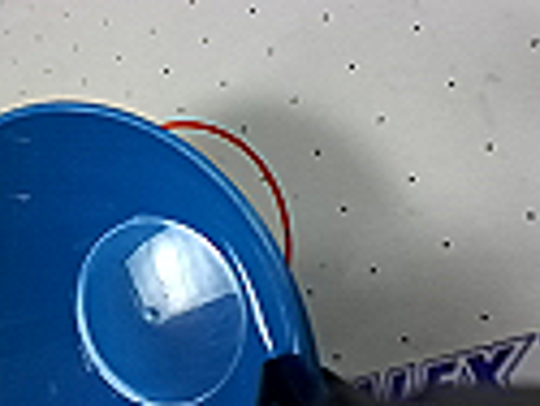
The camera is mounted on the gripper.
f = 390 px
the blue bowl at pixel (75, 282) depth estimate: 18.6 centimeters
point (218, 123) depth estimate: 17.3 centimeters
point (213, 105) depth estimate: 17.3 centimeters
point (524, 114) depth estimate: 12.8 centimeters
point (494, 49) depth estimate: 13.1 centimeters
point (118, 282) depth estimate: 18.4 centimeters
